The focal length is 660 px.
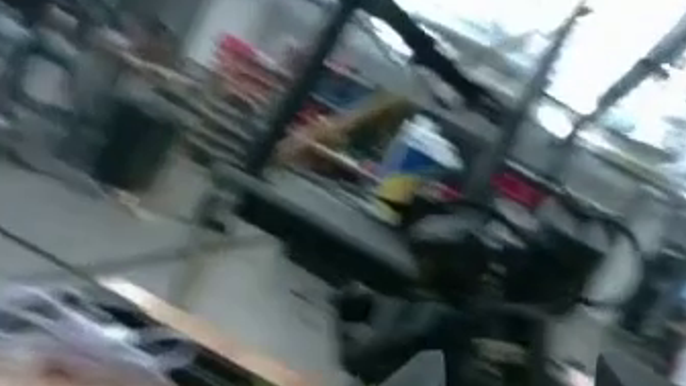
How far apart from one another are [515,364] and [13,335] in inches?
15.88

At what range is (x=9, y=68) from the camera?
14.066 ft

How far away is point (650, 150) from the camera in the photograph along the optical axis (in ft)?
12.115

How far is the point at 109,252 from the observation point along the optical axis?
3295 millimetres

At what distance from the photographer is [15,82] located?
427.3 centimetres

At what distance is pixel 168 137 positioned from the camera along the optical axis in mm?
4134

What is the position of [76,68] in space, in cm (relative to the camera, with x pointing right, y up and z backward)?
(-153.7, 71.8, -434.7)

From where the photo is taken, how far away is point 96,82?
435.8cm

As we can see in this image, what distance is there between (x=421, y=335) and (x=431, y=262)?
0.174 ft

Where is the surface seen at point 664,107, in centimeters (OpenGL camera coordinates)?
(185.6, 51.0, -363.5)

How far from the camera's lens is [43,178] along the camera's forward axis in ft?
12.753

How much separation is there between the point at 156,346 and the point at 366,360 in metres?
0.271

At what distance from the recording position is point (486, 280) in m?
0.462

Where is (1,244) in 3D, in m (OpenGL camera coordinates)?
(-1.327, -0.215, -2.876)

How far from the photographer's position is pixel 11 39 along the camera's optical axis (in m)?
4.301
